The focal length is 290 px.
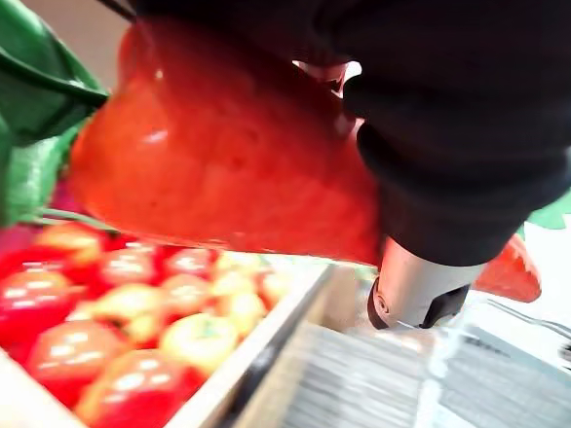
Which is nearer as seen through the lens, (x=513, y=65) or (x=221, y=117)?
(x=513, y=65)

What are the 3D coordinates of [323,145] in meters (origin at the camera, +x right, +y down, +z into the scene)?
(0.012, -0.020, 0.088)

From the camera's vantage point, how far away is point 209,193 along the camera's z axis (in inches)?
3.24

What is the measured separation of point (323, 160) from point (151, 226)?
53 millimetres

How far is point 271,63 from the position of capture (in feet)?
0.275

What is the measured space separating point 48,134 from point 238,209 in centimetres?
5.6

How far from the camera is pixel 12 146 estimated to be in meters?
0.083

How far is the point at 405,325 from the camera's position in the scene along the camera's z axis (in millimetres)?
118

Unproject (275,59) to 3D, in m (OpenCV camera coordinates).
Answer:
(-0.003, -0.043, 0.085)

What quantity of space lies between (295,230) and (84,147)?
0.060 m

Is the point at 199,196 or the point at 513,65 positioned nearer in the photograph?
the point at 513,65

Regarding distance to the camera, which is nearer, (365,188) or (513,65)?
(513,65)

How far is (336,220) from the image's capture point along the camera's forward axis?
0.098 metres

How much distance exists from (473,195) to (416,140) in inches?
0.77

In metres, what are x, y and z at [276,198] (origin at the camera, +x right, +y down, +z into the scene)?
(-0.003, -0.004, 0.088)

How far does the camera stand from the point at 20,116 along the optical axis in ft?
0.265

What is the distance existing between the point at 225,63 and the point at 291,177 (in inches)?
1.31

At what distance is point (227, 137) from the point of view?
0.260 ft

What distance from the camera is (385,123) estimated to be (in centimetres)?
6.2

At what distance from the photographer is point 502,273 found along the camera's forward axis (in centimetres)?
13.9

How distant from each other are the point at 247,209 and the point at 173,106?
3.3 cm
